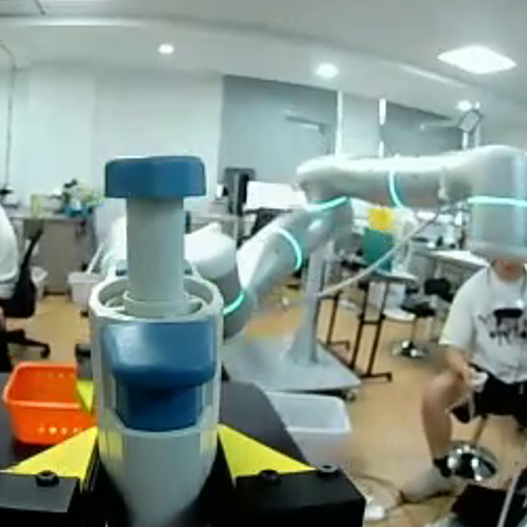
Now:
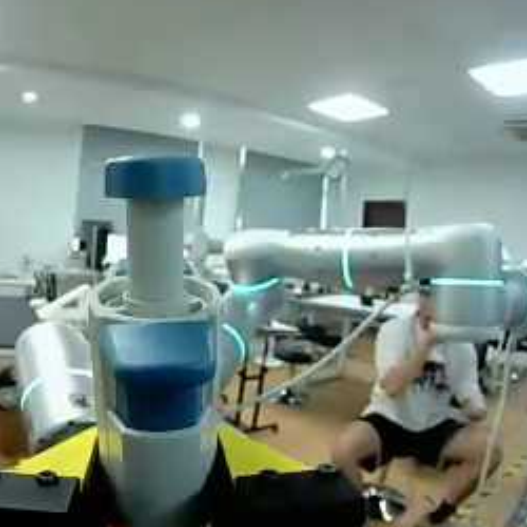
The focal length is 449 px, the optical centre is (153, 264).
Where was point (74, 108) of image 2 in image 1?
[212, 59]
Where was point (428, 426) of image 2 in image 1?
[519, 380]
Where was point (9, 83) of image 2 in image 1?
[145, 37]
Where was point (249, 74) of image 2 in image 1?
[376, 24]
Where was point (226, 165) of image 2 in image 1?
[365, 116]
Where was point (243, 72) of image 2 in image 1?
[369, 22]
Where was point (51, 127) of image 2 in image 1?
[191, 77]
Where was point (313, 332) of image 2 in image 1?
[438, 285]
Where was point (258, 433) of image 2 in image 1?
[372, 381]
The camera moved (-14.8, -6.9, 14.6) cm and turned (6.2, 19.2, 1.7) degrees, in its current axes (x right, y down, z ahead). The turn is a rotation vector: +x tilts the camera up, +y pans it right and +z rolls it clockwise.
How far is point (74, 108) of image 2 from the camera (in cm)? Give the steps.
Same point in image 1: (212, 59)
Lens distortion: too large to triangulate
Depth ≈ 469.1 cm
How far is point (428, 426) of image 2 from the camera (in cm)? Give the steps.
Same point in image 1: (519, 380)
Lens distortion: too large to triangulate
Depth ≈ 158.3 cm
